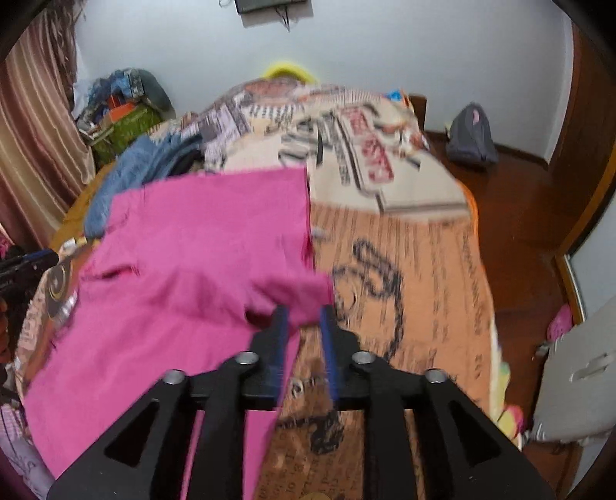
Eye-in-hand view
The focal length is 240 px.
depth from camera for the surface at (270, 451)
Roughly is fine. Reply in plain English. Somewhere near 0.12 metres.
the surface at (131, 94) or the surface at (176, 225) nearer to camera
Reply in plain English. Should be the surface at (176, 225).
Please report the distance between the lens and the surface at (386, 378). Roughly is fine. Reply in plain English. It's roughly 0.07 metres from the lens.
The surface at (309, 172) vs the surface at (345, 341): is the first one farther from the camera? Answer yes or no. Yes
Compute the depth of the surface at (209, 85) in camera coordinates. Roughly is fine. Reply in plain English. Estimated at 1.21 metres.
